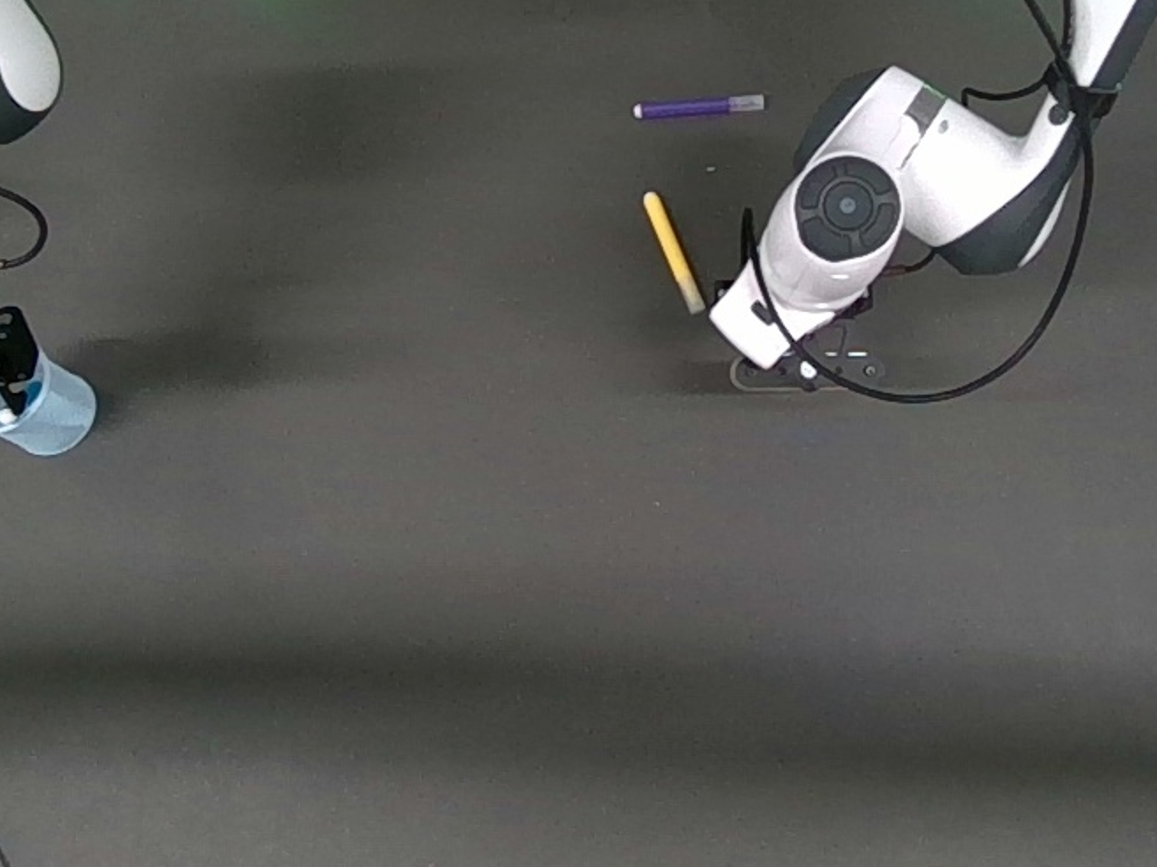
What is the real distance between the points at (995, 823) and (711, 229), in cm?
57.4
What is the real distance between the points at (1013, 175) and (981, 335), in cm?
34.4
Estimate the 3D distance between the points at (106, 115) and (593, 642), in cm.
74.2
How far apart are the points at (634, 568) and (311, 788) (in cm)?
32.8
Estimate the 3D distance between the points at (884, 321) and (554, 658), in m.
0.433
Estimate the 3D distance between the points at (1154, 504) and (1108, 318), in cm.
17.7
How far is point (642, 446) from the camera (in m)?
1.064
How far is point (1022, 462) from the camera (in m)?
1.040
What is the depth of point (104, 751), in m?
0.984
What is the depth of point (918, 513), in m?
1.028
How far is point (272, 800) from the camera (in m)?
0.969
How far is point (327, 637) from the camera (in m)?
1.014
